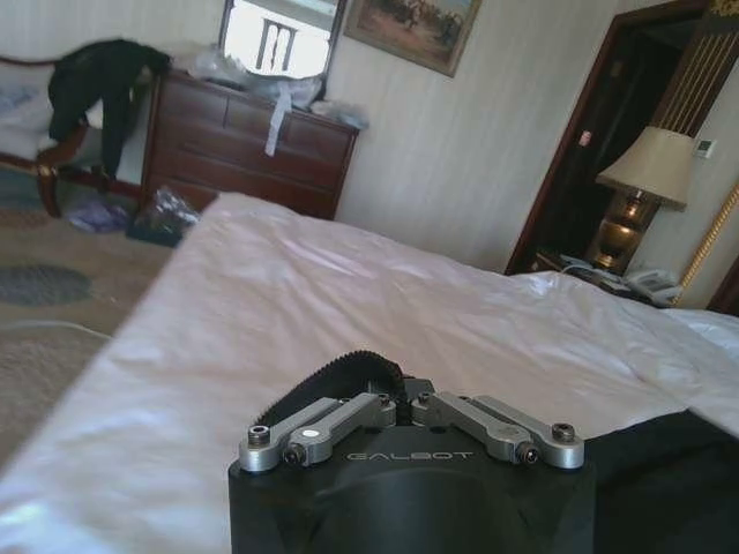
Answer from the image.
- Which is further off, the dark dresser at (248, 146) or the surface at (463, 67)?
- the surface at (463, 67)
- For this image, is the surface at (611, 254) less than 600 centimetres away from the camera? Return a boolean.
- true
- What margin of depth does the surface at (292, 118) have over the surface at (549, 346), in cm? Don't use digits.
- one hundred sixty centimetres
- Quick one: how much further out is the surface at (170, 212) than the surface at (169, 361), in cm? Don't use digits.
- two hundred eight centimetres
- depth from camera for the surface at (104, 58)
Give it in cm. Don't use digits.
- two hundred fourteen centimetres
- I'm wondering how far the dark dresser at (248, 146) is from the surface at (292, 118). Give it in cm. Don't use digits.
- thirty-one centimetres
